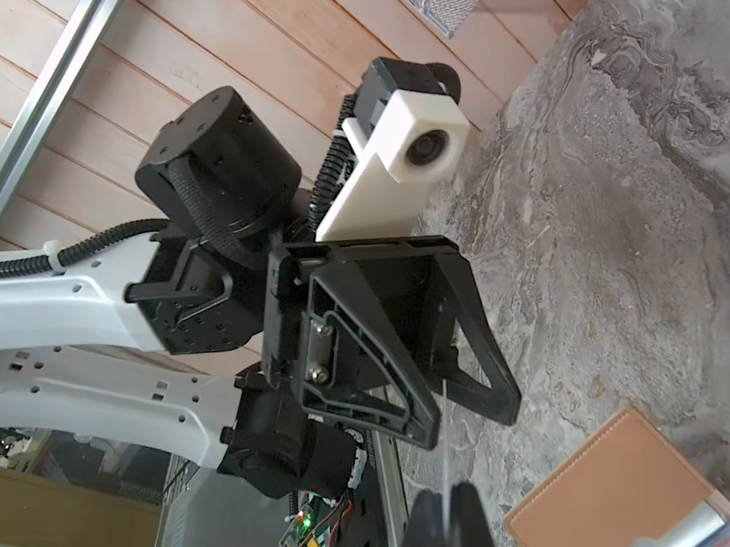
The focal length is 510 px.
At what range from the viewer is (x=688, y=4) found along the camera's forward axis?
425mm

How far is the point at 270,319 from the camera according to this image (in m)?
0.245

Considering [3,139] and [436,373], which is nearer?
[436,373]

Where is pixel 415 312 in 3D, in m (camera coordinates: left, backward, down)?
(-0.026, -0.257, 0.018)

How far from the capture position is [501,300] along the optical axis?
1.585 ft

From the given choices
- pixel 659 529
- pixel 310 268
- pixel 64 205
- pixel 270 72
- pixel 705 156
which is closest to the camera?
pixel 310 268

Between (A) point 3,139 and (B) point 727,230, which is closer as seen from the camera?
(B) point 727,230

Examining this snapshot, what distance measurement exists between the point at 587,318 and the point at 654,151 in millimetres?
146

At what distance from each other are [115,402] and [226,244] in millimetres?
231

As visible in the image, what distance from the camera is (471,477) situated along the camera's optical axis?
1.403 ft

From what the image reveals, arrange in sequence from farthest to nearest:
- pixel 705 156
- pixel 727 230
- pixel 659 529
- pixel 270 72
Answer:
pixel 270 72, pixel 705 156, pixel 727 230, pixel 659 529

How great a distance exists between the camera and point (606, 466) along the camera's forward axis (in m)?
0.267

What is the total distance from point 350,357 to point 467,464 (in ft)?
0.833

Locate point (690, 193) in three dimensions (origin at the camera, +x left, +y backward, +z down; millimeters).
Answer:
(-244, -349, -55)

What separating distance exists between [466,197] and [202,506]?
0.612 meters

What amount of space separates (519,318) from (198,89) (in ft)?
1.581

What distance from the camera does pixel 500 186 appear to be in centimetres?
56.4

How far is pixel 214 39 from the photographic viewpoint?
63.6 centimetres

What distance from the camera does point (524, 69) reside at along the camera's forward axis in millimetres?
680

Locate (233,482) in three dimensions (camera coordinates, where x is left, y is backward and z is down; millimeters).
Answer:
(184, -818, 283)

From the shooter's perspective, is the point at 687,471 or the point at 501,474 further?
the point at 501,474

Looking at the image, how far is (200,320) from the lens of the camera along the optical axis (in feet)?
1.094

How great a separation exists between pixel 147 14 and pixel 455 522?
67.6cm
